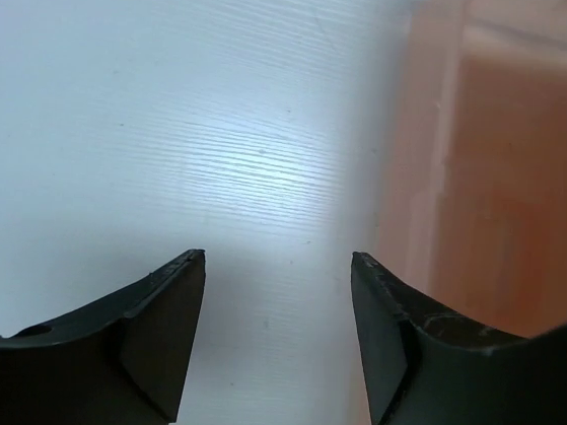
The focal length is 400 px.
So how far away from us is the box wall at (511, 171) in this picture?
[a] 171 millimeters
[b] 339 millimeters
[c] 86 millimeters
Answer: b
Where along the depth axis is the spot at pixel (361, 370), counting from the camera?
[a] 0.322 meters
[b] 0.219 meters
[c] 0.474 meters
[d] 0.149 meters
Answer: a
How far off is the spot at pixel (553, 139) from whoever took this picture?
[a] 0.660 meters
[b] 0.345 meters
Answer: b
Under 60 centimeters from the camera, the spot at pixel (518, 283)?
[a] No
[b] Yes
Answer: b
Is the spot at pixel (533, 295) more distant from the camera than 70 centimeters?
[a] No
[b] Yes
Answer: a
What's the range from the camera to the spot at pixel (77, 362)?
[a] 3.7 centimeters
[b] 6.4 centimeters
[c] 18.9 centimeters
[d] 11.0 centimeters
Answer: b
